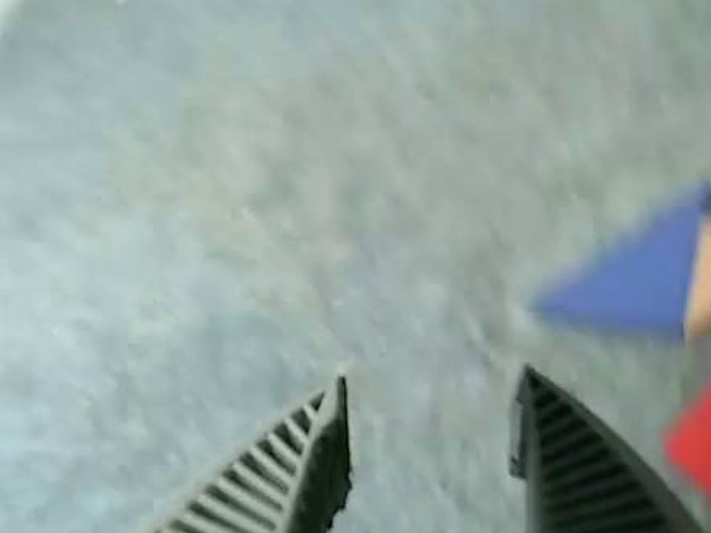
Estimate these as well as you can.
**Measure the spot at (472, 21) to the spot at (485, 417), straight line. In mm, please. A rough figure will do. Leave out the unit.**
149

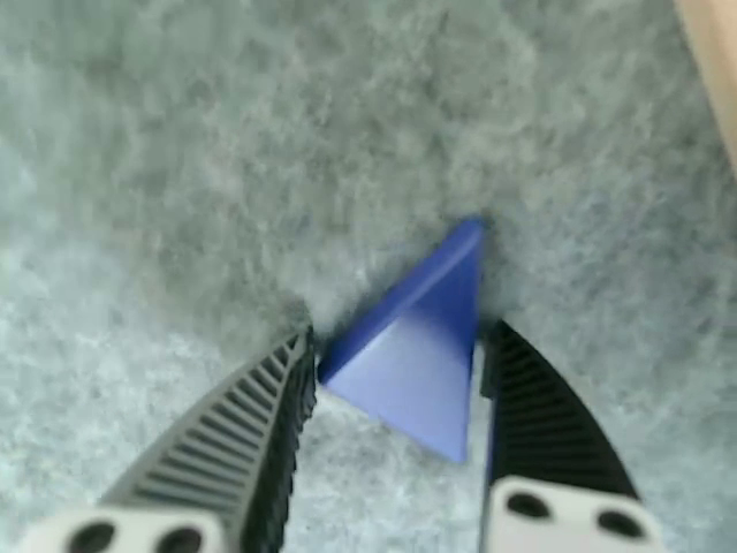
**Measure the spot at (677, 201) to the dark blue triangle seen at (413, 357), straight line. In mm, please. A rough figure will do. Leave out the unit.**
76

